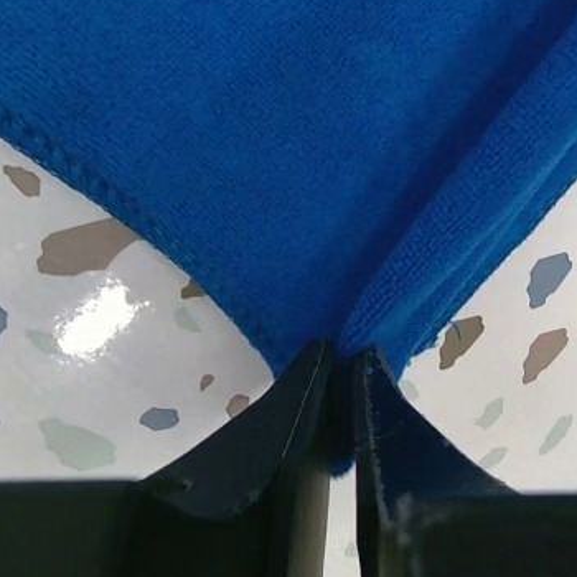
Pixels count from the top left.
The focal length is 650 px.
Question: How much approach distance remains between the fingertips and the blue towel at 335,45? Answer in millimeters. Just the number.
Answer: 43

